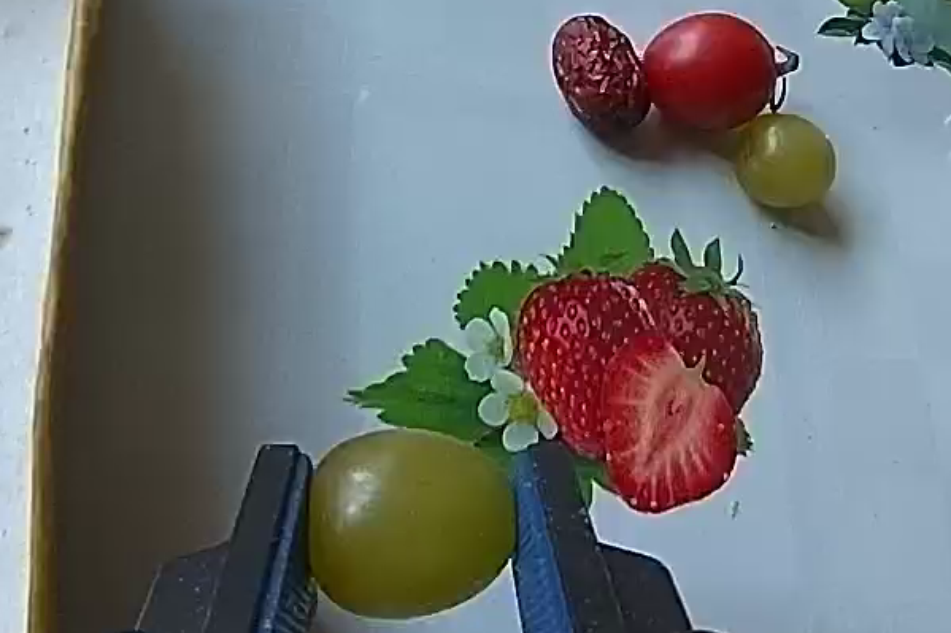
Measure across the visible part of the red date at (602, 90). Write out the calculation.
Real span ~ 3.0 cm
Endpoints: (583, 15), (615, 136)
Span in pixels = sqrt((615 - 583)**2 + (136 - 15)**2) = 125 px
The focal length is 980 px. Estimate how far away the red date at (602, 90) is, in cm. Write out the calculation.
Distance from the camera = focal length * real span / span in pixels = 980 * 3.0 / 125 = 23.5 cm
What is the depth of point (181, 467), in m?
0.179
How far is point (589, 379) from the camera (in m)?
0.205
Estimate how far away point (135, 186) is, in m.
0.201
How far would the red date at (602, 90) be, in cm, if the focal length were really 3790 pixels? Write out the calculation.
Distance from the camera = focal length * real span / span in pixels = 3790 * 3.0 / 125 = 91.0 cm
